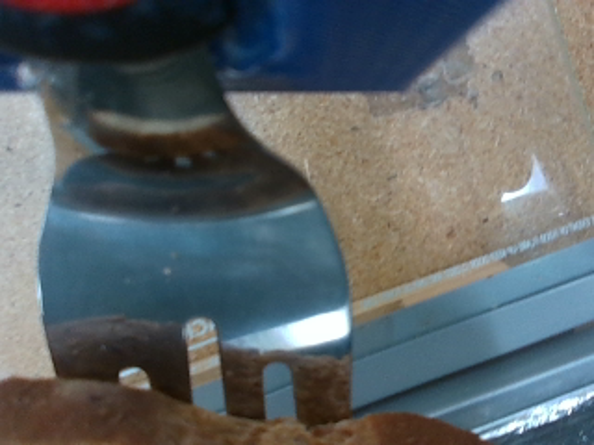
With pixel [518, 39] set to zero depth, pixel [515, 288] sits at -5.0 cm.
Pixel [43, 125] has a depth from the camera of 21.8 cm.
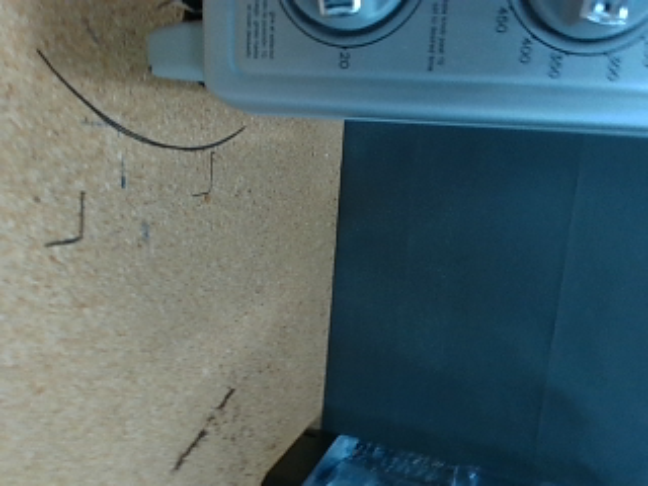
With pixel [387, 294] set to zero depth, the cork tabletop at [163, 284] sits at -24.5 cm.
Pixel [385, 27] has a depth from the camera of 16.5 cm.
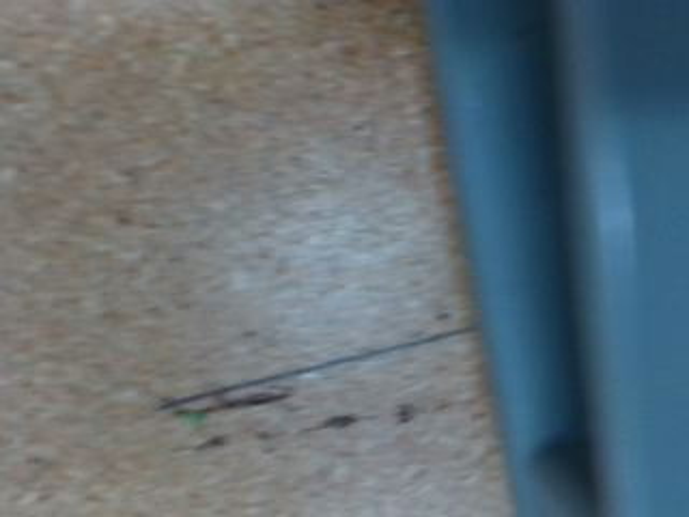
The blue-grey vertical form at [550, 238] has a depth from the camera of 11.1 cm.
